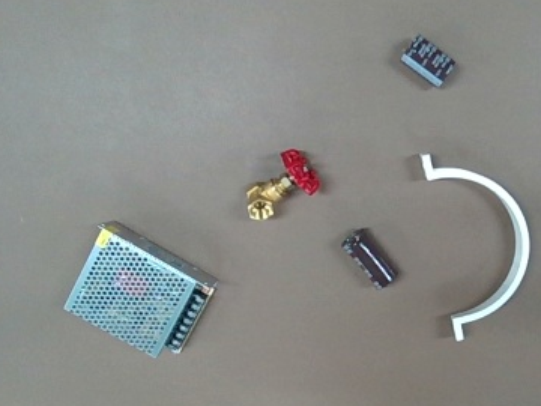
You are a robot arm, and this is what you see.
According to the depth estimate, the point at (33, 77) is 643 millimeters from the camera.
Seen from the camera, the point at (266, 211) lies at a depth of 592 millimeters.
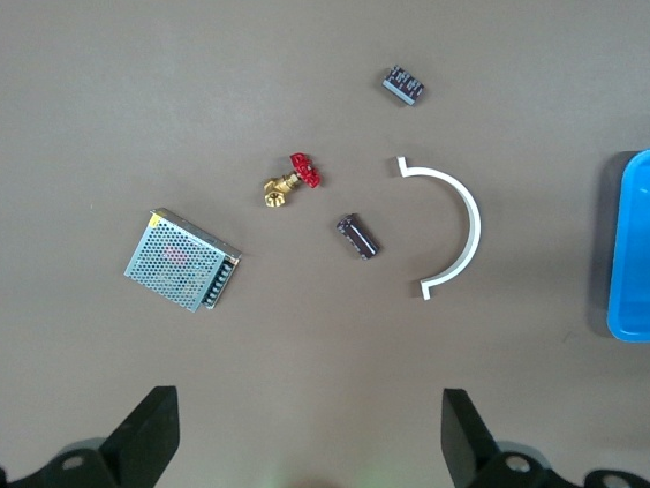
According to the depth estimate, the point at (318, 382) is 675 millimeters from the camera.
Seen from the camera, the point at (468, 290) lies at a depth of 632 millimeters.
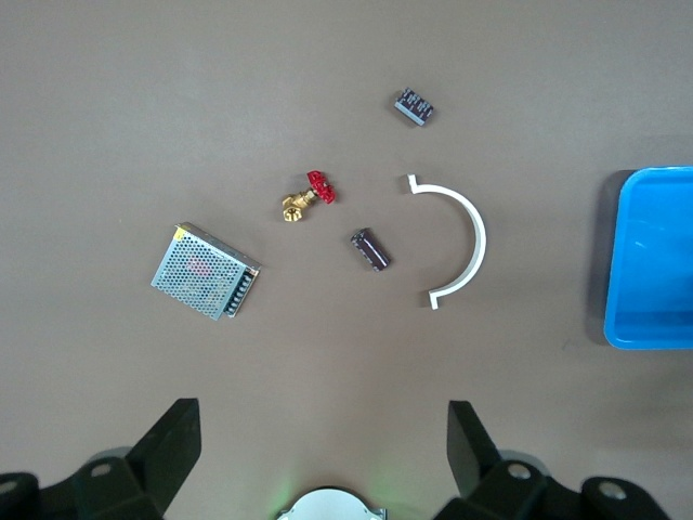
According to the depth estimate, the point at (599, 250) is 615 millimeters from the camera.
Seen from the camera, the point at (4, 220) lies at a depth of 625 millimeters.
